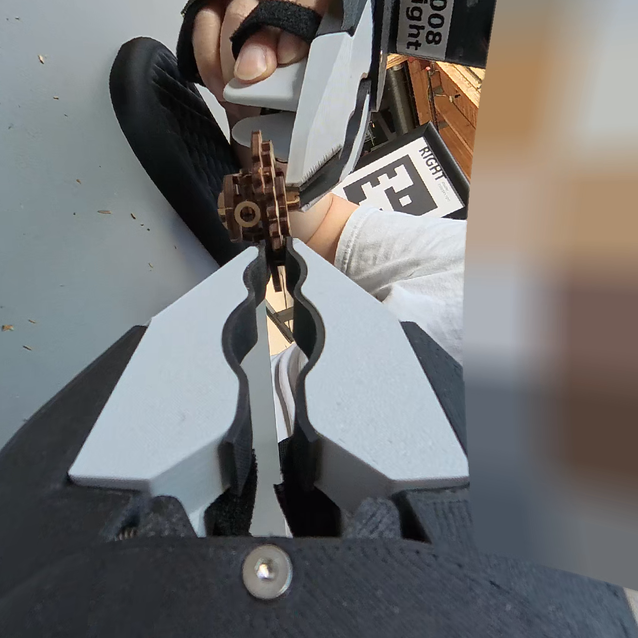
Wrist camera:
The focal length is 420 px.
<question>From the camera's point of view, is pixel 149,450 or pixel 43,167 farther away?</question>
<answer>pixel 43,167</answer>
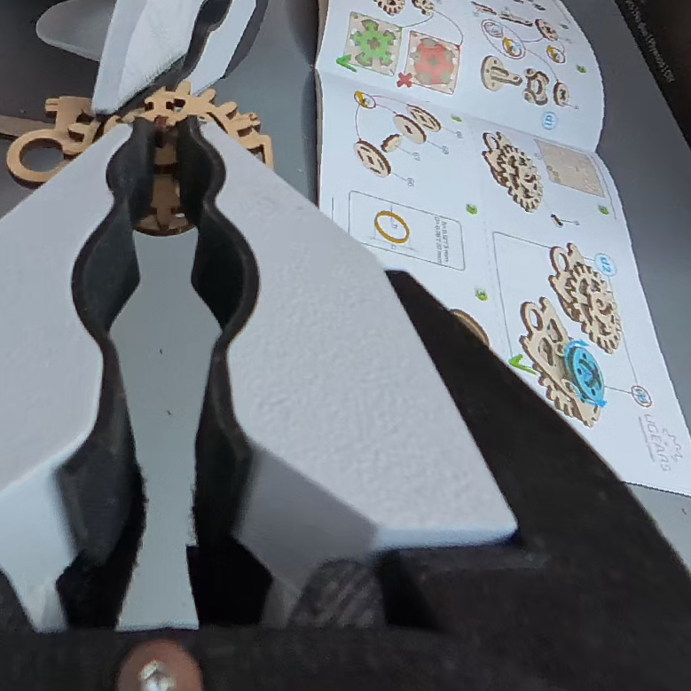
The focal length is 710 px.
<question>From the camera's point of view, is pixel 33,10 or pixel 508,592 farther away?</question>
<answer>pixel 33,10</answer>
